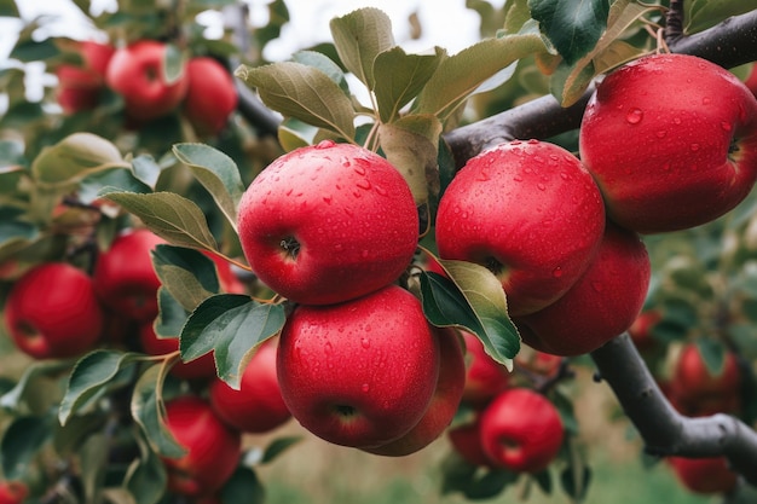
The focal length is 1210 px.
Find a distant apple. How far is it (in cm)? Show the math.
Pixel: (145, 80)
Edge pixels: (122, 47), (168, 113)
Size in pixels = sqrt((168 - 122)^2 + (113 - 47)^2) = 80 px
Real size ≈ 6.8 cm
Depth = focal length * real size / size in pixels = 1210 * 6.8 / 80 = 102.8 cm
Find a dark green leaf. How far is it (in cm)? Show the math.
Pixel: (302, 94)
Edge pixels: (241, 67), (353, 120)
Size in pixels = sqrt((353 - 241)^2 + (120 - 67)^2) = 124 px
Real size ≈ 5.9 cm
Depth = focal length * real size / size in pixels = 1210 * 5.9 / 124 = 57.6 cm
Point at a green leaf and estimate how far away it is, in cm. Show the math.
Pixel: (472, 71)
Edge pixels: (414, 109), (536, 33)
Size in pixels = sqrt((536 - 414)^2 + (109 - 33)^2) = 144 px
Real size ≈ 6.8 cm
Depth = focal length * real size / size in pixels = 1210 * 6.8 / 144 = 57.1 cm
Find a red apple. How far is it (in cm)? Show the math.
Pixel: (328, 224)
Edge pixels: (240, 232), (417, 215)
Size in pixels = sqrt((417 - 240)^2 + (232 - 215)^2) = 178 px
Real size ≈ 7.9 cm
Depth = focal length * real size / size in pixels = 1210 * 7.9 / 178 = 53.7 cm
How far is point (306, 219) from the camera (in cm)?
52.7
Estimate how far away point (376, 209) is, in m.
0.533
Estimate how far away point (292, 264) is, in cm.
53.6
